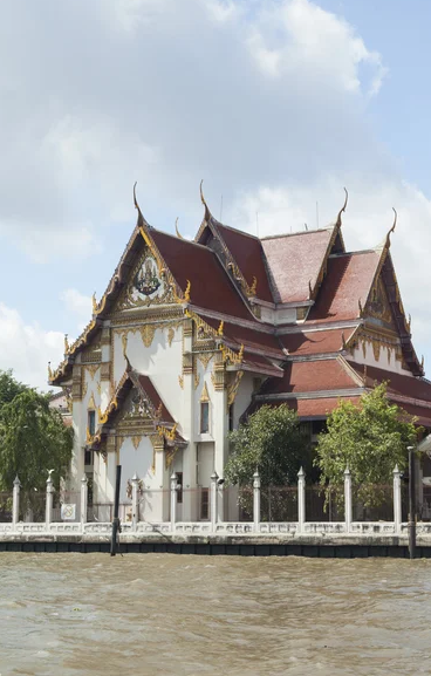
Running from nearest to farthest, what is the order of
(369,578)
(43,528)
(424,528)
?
(369,578)
(424,528)
(43,528)

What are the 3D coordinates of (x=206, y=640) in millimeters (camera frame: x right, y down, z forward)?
(-126, 4344, 18139)

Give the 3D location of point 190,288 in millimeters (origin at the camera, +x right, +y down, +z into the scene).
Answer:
(-917, -1792, 45930)

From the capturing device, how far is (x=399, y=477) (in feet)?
116

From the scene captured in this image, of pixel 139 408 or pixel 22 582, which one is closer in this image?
pixel 22 582

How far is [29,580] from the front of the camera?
93.3 ft

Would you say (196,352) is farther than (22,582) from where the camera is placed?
Yes

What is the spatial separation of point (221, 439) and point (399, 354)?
37.9ft

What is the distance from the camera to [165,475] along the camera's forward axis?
4311cm

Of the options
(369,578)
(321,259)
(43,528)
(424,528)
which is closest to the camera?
(369,578)

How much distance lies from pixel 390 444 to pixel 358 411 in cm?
224

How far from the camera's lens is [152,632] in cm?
1886

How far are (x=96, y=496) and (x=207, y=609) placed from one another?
79.1 ft

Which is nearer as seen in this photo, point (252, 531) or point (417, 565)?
point (417, 565)

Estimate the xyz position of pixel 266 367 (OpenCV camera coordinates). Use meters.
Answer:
(1.82, 1.04, 44.95)

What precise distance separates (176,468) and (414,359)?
42.6 ft

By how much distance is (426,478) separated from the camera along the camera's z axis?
123 ft

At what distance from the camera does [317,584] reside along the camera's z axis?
86.6ft

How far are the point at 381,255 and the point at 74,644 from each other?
3444 centimetres

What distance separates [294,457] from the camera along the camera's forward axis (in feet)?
134

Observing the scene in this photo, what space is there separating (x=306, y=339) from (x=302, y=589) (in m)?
23.5

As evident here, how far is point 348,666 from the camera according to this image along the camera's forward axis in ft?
52.5

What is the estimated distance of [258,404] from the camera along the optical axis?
44.7 metres
